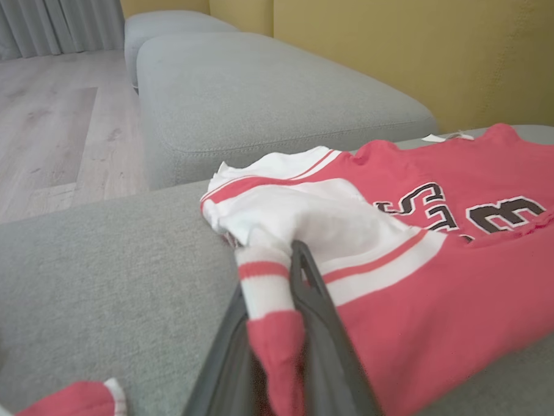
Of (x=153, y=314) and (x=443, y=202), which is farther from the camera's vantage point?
(x=443, y=202)

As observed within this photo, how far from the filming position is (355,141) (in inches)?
20.68

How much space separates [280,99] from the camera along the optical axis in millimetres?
550

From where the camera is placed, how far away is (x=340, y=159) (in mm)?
312

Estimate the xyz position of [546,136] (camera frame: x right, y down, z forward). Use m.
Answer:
(0.395, -0.106, 0.425)

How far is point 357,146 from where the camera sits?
0.529 m

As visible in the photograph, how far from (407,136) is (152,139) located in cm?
46.6

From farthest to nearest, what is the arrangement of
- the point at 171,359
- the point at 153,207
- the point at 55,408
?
1. the point at 153,207
2. the point at 171,359
3. the point at 55,408

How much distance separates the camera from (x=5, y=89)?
1856 millimetres

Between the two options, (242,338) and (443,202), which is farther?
(443,202)

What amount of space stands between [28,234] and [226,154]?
0.890 feet

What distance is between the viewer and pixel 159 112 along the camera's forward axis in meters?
0.556

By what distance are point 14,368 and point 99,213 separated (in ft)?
0.493

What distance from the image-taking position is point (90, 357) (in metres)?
0.144

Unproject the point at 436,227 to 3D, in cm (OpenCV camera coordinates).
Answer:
(11.5, 1.4, 21.2)

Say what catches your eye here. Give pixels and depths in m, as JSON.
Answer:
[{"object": "yellow backrest", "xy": [438, 48], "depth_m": 0.624}]

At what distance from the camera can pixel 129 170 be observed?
102.9cm

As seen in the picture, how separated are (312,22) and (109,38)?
2607 mm
